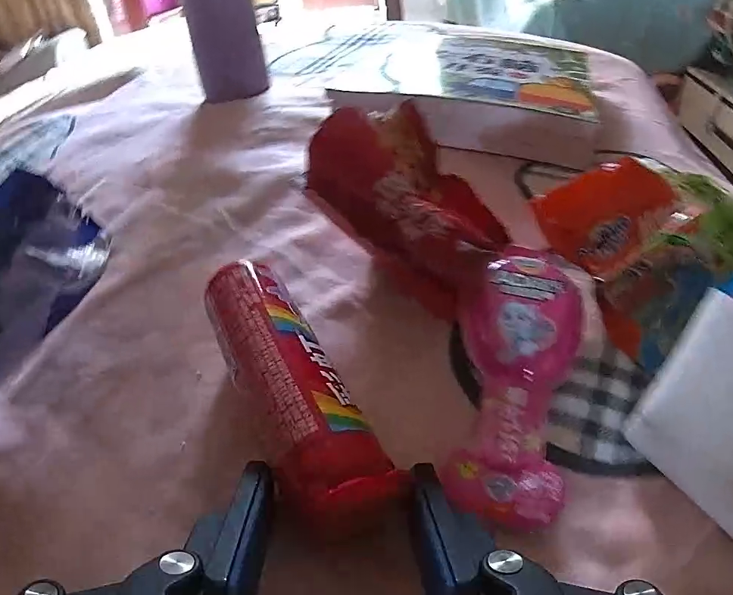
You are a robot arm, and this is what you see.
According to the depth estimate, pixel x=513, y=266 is 15.8 centimeters from the camera.
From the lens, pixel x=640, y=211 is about 14.8 centimeters away.
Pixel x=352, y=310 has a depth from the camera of 17.0 centimeters.
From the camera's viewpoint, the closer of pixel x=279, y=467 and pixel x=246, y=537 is pixel x=246, y=537.
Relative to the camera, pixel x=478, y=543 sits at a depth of 7.9 centimeters.
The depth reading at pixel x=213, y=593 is 6.3 centimeters.
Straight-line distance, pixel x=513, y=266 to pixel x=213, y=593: 13.6 centimeters.
